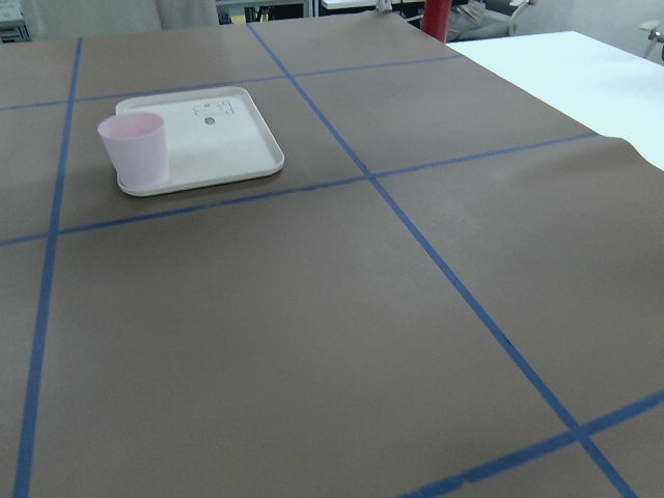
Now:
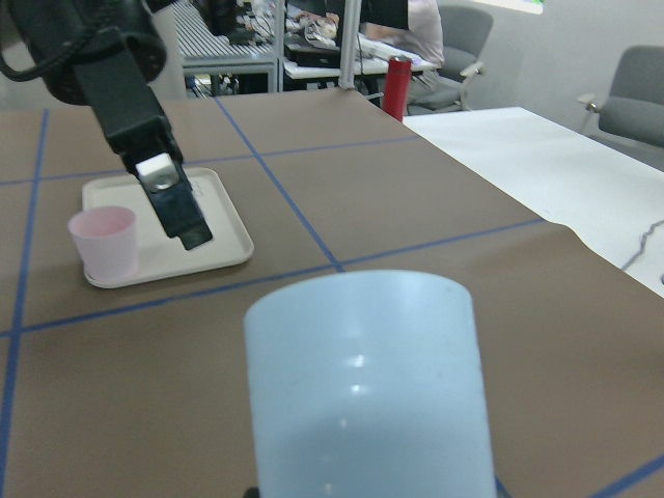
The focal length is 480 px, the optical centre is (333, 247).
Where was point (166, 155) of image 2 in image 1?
moved
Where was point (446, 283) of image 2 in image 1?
moved
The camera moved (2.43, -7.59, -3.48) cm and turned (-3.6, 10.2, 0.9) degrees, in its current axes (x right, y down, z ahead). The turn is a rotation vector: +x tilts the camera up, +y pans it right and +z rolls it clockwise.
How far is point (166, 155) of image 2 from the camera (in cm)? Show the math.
In image 1: it moved, so can't triangulate
Depth by eye ≈ 33.4 cm
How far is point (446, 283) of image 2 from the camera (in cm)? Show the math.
In image 1: it moved, so can't triangulate
Depth by eye ≈ 14.6 cm
